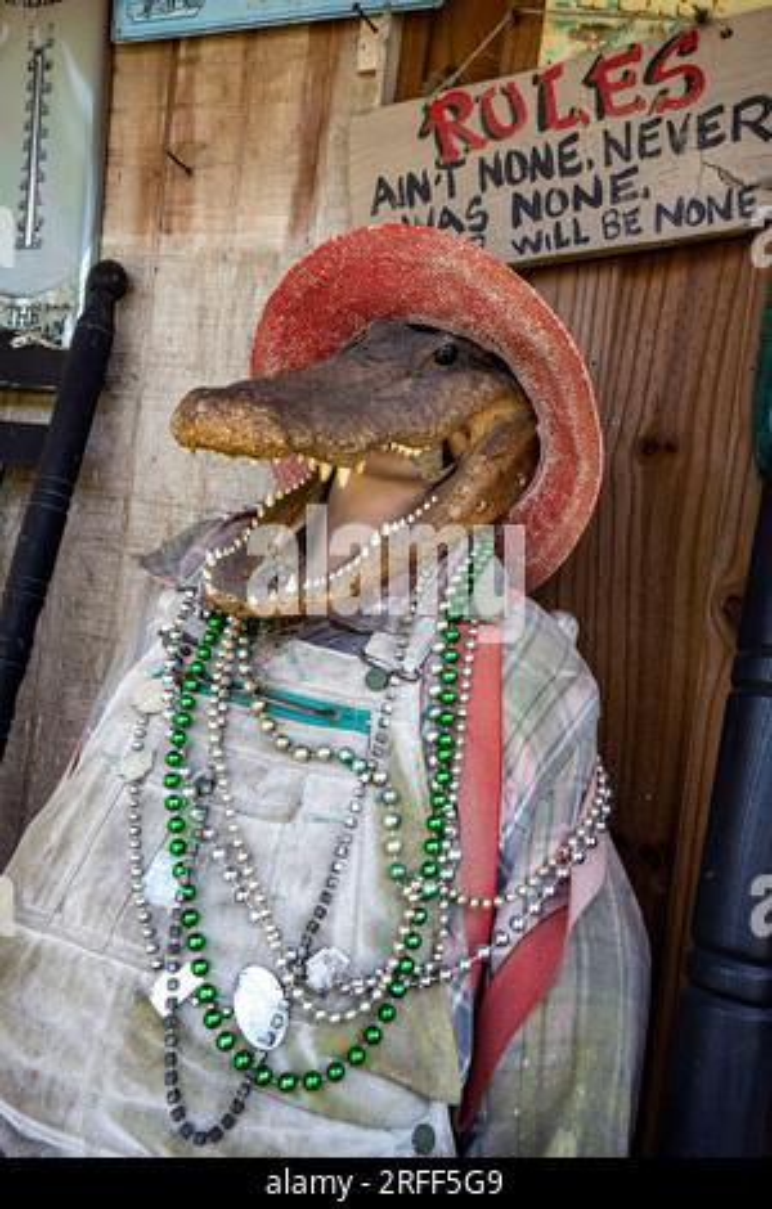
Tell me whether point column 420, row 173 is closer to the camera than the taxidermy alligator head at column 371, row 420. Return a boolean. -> False
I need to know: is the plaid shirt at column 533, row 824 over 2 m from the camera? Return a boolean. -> False
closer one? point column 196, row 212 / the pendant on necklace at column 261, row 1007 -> Pretty sure it's the pendant on necklace at column 261, row 1007.
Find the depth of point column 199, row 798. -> Maybe 151.2 cm.
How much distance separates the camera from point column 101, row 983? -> Maybe 148.2 cm.
